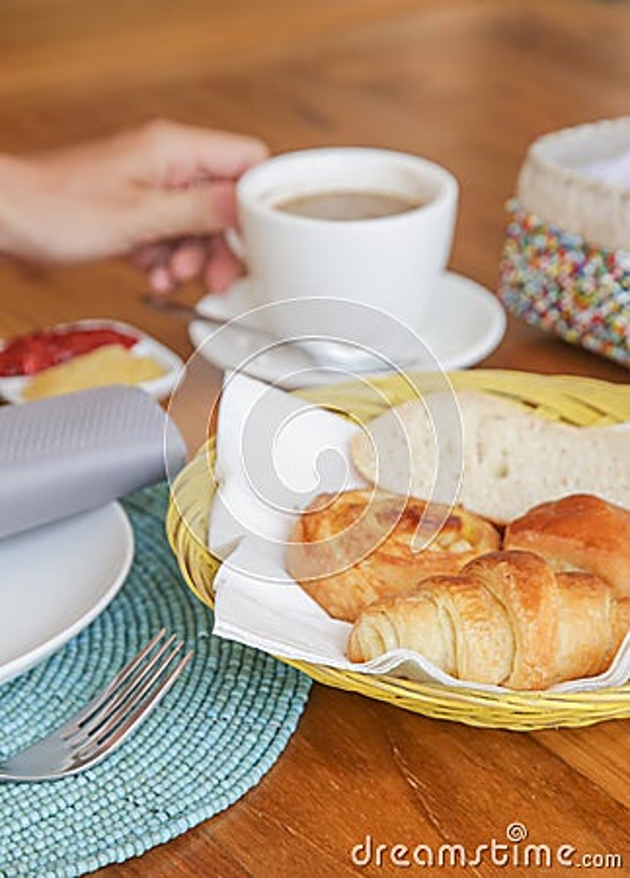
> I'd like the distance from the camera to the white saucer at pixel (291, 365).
38.9 inches
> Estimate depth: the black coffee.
40.6 inches
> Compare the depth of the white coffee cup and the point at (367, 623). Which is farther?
the white coffee cup
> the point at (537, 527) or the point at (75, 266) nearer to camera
the point at (537, 527)
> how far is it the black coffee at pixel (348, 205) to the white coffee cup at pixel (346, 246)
2.3 inches
